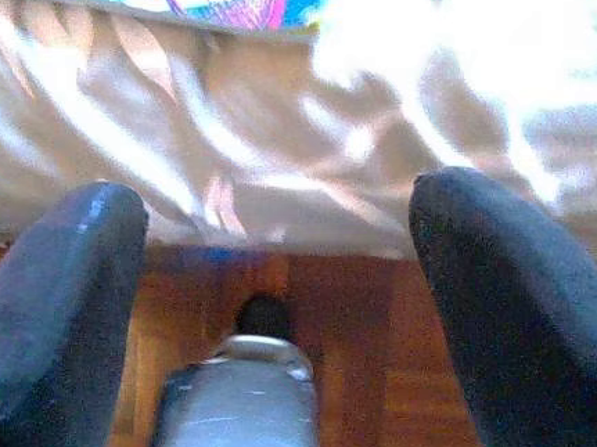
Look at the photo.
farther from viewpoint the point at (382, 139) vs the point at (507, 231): The point at (382, 139)
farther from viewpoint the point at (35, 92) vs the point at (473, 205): The point at (35, 92)
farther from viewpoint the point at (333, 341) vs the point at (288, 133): The point at (333, 341)
